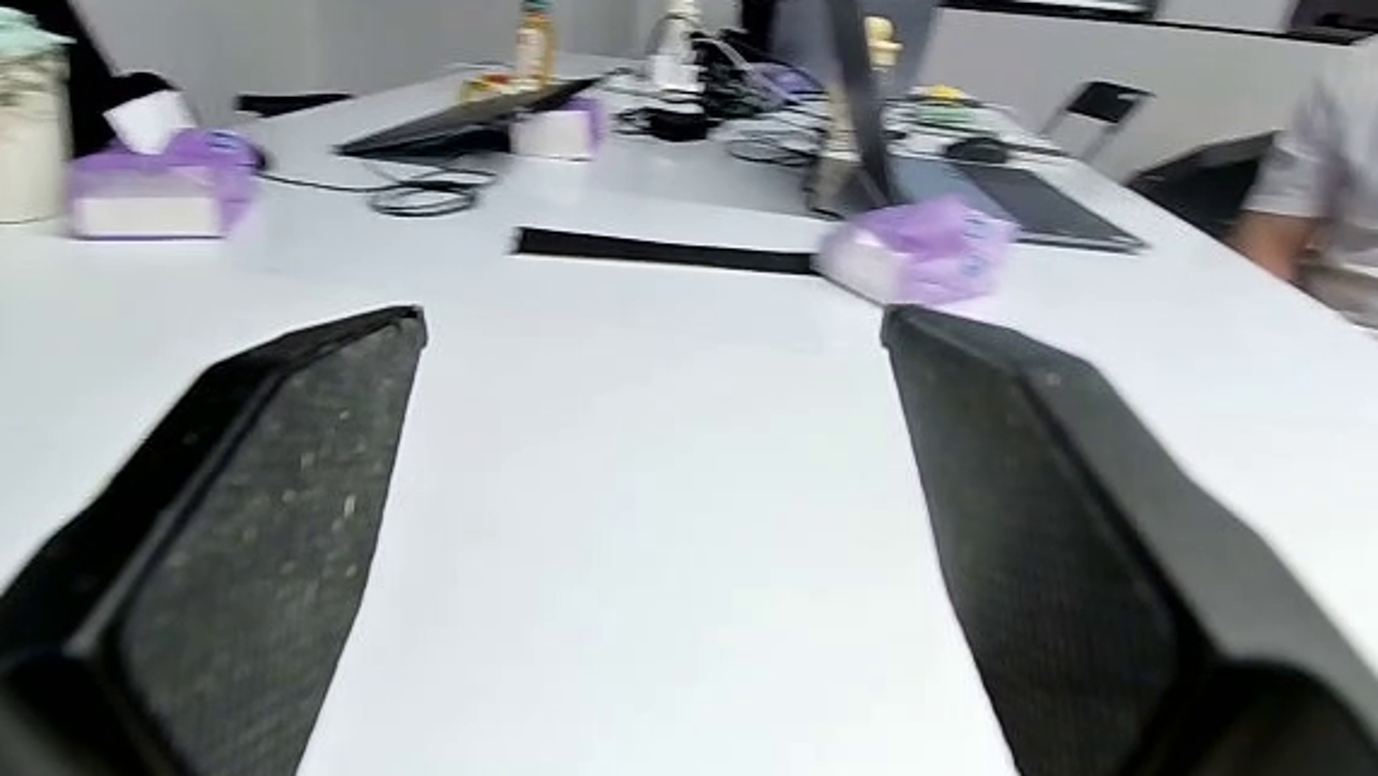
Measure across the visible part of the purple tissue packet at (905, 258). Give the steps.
Real size ≈ 15.6 cm
Edge pixels: (827, 274), (1016, 236)
Size in pixels = √((1016 - 827)² + (274 - 236)²) = 193 px
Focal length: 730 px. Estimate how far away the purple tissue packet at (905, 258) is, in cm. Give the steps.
Depth = focal length · real size / size in pixels = 730 · 15.6 / 193 = 59.0 cm
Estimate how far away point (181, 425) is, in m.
0.07
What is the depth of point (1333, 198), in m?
0.93
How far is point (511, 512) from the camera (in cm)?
31.8
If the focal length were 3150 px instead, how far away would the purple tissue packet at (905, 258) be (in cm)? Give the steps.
Depth = focal length · real size / size in pixels = 3150 · 15.6 / 193 = 254.6 cm
